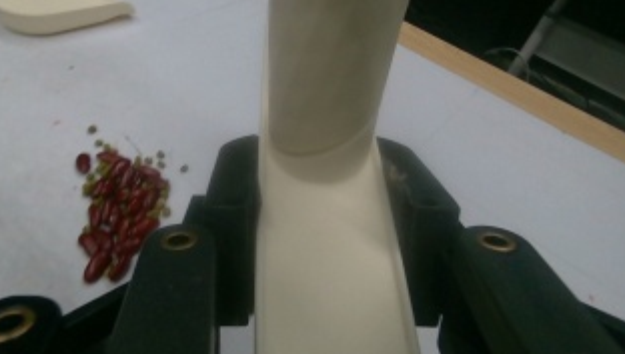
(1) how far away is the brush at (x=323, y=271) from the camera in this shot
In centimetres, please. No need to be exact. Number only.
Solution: 8
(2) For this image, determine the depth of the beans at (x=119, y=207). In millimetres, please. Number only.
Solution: 231
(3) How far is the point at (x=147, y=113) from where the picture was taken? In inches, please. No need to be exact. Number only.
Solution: 12
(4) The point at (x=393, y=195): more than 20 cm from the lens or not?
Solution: no
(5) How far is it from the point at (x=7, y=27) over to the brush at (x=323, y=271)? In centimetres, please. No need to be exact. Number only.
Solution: 37
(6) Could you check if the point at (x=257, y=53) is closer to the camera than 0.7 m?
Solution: yes
